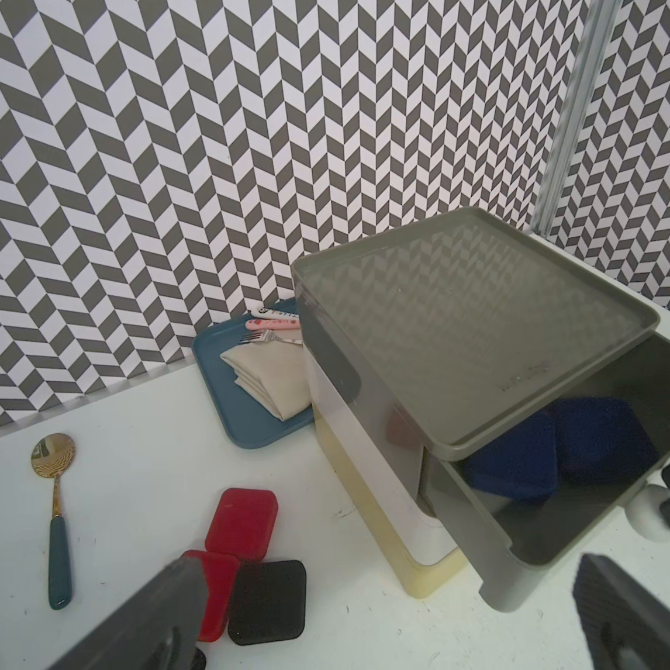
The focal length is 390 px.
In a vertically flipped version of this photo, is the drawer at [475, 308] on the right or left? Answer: Right.
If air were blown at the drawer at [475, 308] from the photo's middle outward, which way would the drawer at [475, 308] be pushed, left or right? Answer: Right.
